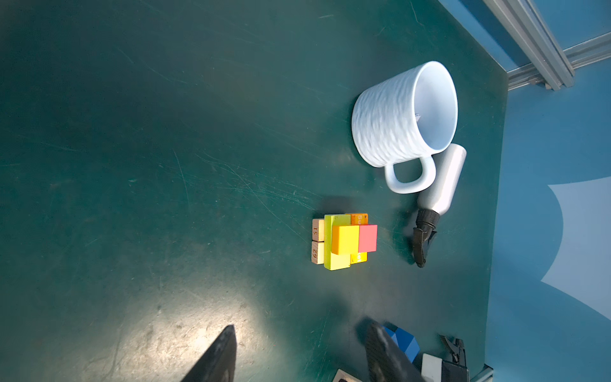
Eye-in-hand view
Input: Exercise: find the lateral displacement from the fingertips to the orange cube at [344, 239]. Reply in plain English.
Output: 5.0 centimetres right, approximately.
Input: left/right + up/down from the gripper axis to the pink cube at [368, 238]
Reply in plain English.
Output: Go 8.2 centimetres right and 5.4 centimetres down.
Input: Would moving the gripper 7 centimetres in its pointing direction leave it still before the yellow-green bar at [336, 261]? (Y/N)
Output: Y
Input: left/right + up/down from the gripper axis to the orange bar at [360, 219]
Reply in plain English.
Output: You'd move 7.6 centimetres right and 4.1 centimetres down.
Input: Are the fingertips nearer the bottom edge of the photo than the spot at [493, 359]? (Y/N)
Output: N.
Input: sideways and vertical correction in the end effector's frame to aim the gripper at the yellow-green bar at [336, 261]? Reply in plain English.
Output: Go 4.3 centimetres right and 7.4 centimetres down.
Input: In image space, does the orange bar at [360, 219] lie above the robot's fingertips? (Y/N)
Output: Y.
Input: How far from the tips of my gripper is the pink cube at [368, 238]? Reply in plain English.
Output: 18.1 centimetres, roughly.
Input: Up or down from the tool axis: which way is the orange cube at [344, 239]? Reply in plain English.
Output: You'd move down.
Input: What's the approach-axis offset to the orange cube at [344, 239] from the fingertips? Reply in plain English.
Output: The orange cube at [344, 239]: 13.8 centimetres.
